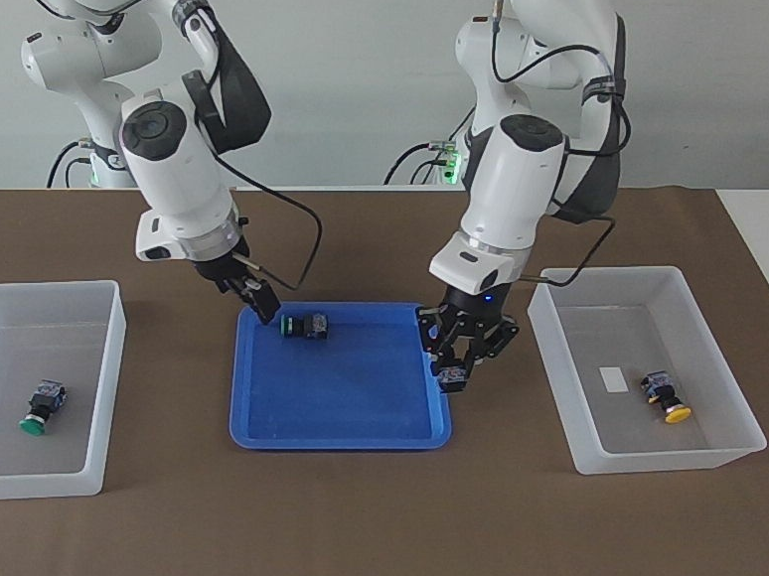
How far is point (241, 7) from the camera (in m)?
1.576
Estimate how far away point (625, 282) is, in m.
1.053
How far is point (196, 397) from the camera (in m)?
0.966
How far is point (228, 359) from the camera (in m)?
1.005
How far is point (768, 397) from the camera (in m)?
0.992
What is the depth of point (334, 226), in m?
1.188
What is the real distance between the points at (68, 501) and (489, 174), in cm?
71.1
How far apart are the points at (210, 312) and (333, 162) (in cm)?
111.2
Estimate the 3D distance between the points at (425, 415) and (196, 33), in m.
0.628
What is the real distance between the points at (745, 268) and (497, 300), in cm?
72.0
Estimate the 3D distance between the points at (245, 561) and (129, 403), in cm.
30.6
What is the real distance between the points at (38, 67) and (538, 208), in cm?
89.6
